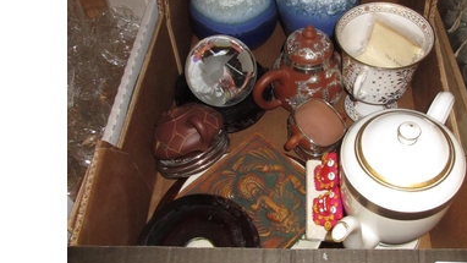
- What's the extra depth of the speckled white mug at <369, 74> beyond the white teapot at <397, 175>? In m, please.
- about 0.135 m
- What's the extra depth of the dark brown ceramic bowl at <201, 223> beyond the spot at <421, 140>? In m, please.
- about 0.139 m
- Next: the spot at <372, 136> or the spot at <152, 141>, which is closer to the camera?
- the spot at <372, 136>
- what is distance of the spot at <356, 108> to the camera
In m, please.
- about 0.756 m
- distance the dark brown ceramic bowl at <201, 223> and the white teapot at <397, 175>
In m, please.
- about 0.252 m
